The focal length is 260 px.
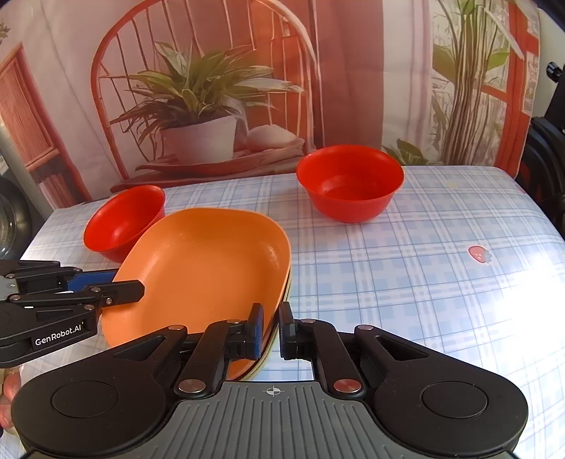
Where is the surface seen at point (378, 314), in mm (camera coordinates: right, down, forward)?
(94, 60, 212)

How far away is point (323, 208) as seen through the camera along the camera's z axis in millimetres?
274

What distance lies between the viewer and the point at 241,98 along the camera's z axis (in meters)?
0.401

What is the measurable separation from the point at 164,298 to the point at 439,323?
23.4 centimetres

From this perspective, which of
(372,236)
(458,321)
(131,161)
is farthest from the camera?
(131,161)

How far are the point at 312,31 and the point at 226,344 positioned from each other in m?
0.437

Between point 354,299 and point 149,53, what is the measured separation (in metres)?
0.479

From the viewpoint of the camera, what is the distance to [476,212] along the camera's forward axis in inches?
10.57

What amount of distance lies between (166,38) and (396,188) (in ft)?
1.360

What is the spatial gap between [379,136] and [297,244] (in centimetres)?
32.0

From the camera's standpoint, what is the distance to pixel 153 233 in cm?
21.0

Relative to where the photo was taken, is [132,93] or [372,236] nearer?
[372,236]

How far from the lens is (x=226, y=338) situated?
0.085 meters

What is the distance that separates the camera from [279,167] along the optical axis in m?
0.509

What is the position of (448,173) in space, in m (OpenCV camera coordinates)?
(0.281, -0.114, 0.336)

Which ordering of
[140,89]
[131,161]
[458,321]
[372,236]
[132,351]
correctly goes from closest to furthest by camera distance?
[132,351] → [458,321] → [372,236] → [140,89] → [131,161]

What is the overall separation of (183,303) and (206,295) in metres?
0.020

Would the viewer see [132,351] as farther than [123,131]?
No

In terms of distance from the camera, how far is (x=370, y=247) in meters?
0.263

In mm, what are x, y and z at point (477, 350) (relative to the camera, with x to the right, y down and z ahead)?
(181, 91, 163)

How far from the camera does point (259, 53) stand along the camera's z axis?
341 mm

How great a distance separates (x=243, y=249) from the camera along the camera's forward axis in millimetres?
200

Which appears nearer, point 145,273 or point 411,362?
point 411,362
